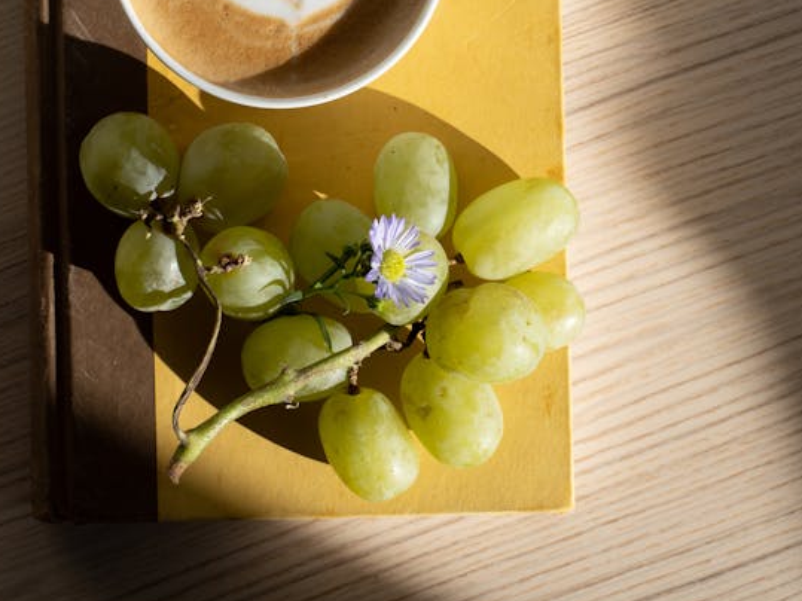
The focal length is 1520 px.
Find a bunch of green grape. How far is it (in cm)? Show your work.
Location: (331, 259)
Edge pixels: (81, 164), (537, 360)
Size in pixels = √((537 − 81)² + (360 − 164)²) = 496 px
True size ≈ 12.6 cm
Depth = focal length × true size / size in pixels = 1520 × 12.6 / 496 = 38.6 cm
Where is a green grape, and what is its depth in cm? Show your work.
Location: (292, 350)
Edge pixels: (243, 359), (351, 338)
Size in pixels = √((351 − 243)² + (359 − 338)²) = 110 px
True size ≈ 2.8 cm
Depth = focal length × true size / size in pixels = 1520 × 2.8 / 110 = 38.7 cm
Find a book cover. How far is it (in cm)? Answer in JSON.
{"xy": [325, 146], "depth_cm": 41.1}
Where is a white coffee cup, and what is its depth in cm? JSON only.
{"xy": [405, 12], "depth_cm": 38.5}
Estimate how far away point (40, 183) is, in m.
0.413
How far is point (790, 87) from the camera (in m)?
0.435
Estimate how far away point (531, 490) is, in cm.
40.6
